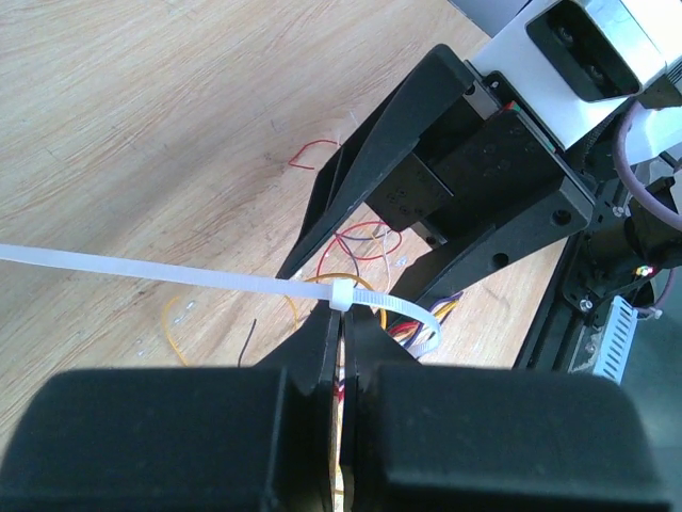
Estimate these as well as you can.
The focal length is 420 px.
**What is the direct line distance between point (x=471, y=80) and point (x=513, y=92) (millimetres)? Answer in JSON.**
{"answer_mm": 23}

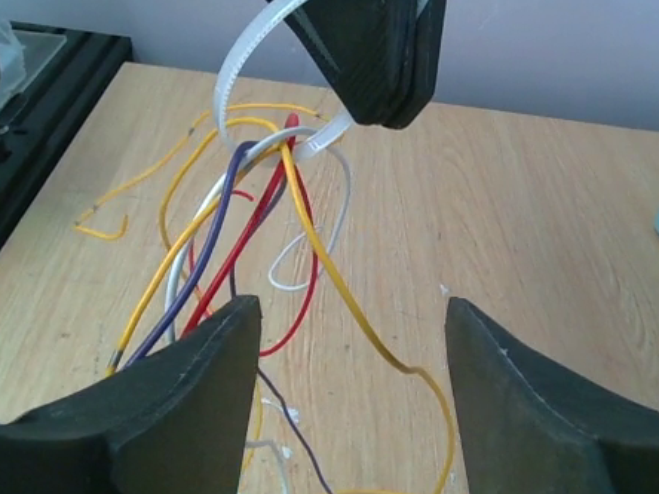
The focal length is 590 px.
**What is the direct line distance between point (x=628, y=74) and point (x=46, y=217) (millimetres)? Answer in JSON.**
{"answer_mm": 639}

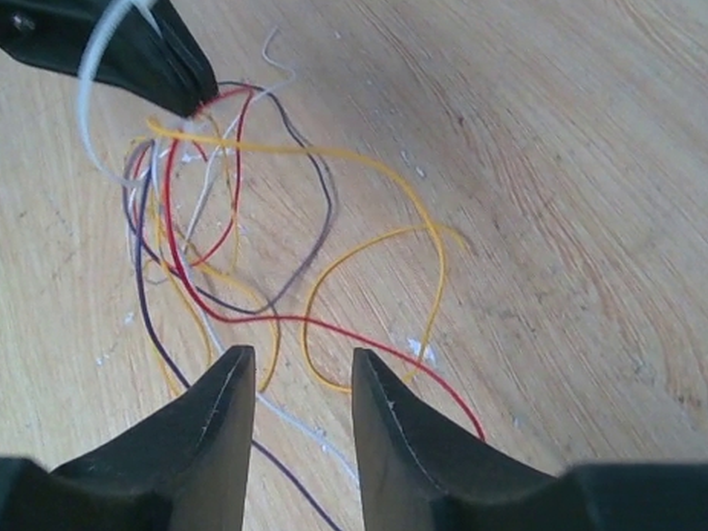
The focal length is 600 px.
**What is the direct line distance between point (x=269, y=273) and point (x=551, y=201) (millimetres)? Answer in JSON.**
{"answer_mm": 153}

